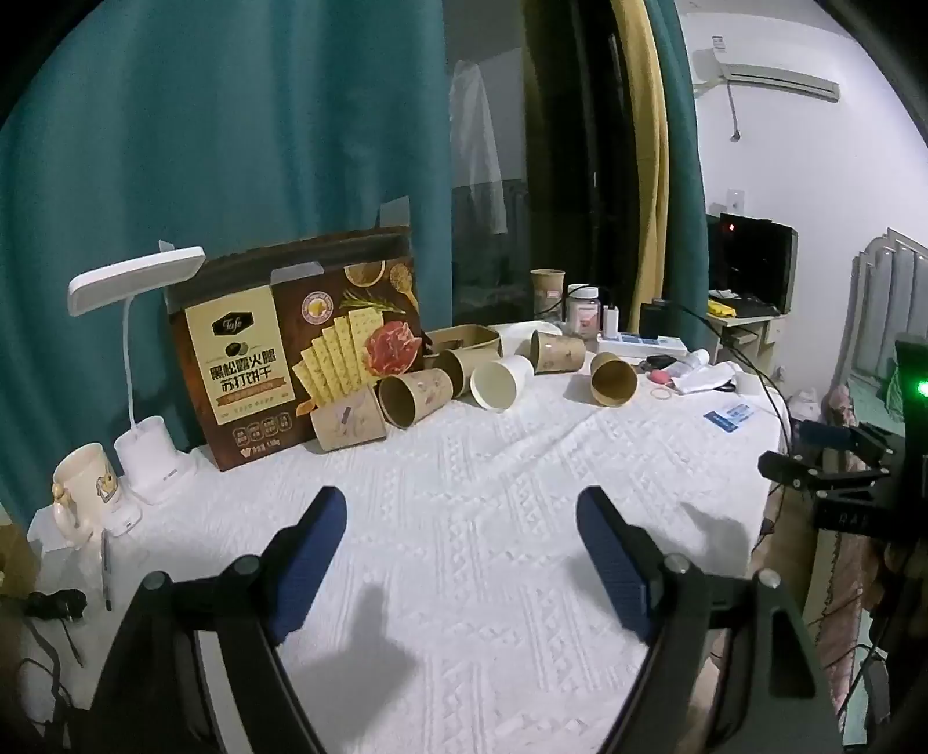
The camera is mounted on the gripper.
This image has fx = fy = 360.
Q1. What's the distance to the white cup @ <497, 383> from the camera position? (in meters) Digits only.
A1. 0.495

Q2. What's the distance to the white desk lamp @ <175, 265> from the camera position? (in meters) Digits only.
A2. 0.242

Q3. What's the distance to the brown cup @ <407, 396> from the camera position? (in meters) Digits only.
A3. 0.487

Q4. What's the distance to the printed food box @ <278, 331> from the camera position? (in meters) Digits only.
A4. 0.384

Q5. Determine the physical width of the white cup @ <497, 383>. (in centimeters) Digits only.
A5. 6.9

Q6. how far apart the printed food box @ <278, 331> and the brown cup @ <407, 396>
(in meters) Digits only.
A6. 0.194

